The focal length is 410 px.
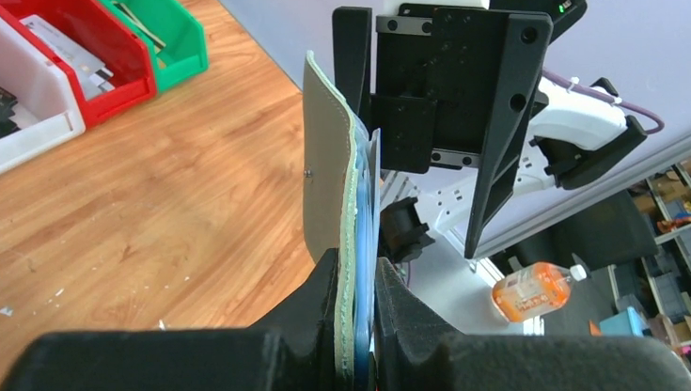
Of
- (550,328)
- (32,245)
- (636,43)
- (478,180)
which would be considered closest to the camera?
(478,180)

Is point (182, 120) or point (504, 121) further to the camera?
point (182, 120)

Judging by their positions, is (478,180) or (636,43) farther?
(636,43)

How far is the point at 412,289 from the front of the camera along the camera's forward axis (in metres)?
0.762

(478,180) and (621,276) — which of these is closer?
(478,180)

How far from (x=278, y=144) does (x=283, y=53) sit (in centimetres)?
28.9

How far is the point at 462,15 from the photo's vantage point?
8.38 inches

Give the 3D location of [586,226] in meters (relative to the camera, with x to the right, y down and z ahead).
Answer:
(1.517, 0.198, 2.471)

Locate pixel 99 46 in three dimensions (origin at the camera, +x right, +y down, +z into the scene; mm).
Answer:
(-319, -193, 542)

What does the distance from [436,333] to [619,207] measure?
9.487 ft

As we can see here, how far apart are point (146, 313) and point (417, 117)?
0.366 metres

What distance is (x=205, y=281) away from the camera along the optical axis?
501mm

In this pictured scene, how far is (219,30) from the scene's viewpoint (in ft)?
2.562

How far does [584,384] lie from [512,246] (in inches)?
101.38

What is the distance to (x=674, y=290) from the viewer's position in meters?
3.827

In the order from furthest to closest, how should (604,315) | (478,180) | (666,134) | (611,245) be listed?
(604,315) → (611,245) → (666,134) → (478,180)

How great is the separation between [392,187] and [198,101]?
421mm

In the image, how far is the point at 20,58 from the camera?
1.412ft

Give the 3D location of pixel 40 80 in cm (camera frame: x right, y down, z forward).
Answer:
(-31.8, -12.0, 43.8)

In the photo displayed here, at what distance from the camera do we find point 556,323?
2969 mm

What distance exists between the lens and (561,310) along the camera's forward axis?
3166 millimetres

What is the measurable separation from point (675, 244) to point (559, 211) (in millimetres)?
4528

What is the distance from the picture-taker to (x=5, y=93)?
451 millimetres
